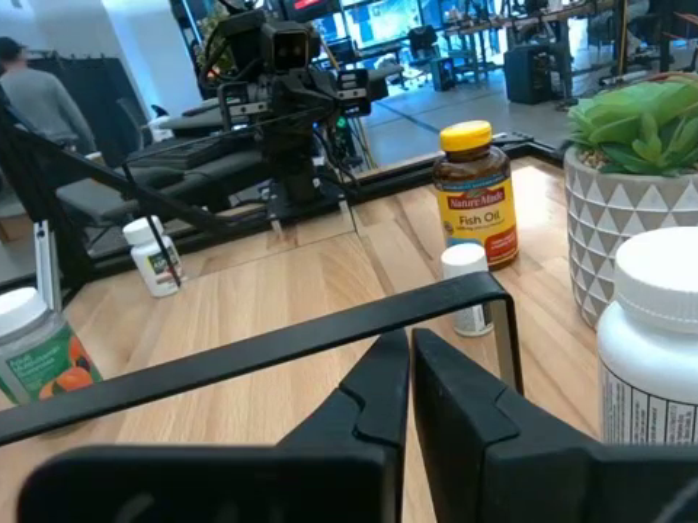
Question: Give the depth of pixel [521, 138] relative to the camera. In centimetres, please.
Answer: 78.0

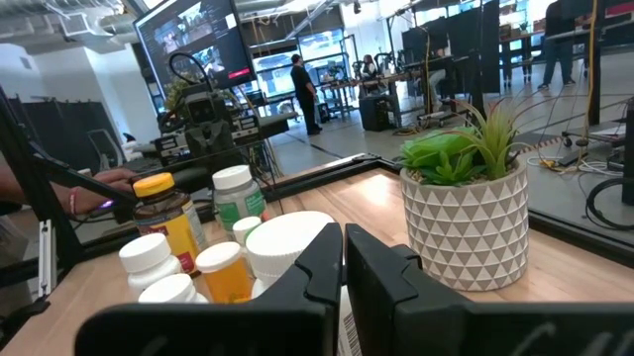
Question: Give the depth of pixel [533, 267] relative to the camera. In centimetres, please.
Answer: 36.4

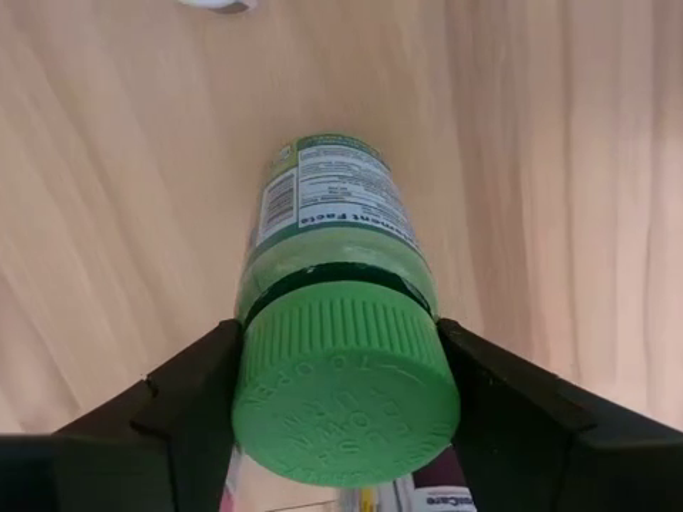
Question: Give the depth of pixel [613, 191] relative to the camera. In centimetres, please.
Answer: 24.2

